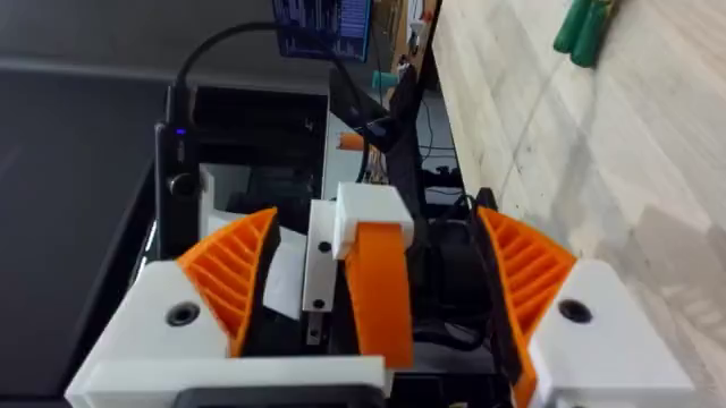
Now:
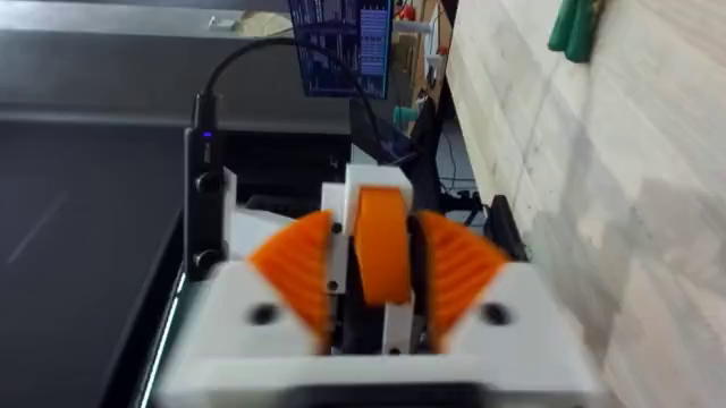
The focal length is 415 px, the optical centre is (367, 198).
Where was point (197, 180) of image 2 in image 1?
[171, 182]
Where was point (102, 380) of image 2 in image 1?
[70, 342]
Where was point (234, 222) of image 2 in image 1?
[210, 226]
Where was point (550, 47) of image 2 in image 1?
[556, 47]
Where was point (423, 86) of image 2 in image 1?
[405, 52]
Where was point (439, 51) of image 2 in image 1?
[423, 16]
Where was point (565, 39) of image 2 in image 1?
[572, 40]
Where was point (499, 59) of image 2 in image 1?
[493, 43]
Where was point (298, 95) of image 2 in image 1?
[274, 55]
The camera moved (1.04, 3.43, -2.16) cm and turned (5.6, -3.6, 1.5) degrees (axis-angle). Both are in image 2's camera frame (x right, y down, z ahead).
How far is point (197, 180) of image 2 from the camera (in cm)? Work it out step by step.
In image 1: (171, 182)
Lens distortion: small
Without the rotation = (171, 182) rotated by (-5.6, 3.6, -1.5) degrees = (202, 227)
Disparity in y = 227 − 180 = 47 px
Pixels from centre = 227 − 198 = 29 px
Depth = (focal length × move down − pixels from centre × move ahead) / disparity = (415 × 3.43 − 29 × (-2.16)) / 47 = (1423.45 − (-62.64)) / 47 = 1486.09 / 47 = 31.6 cm
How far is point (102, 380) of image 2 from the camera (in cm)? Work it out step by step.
In image 1: (70, 342)
Lens distortion: small
Without the rotation = (70, 342) rotated by (-5.6, 3.6, -1.5) degrees = (101, 389)
Disparity in y = 389 − 380 = 9 px, too small to triangulate
Estimated depth ≈ 191.8 cm
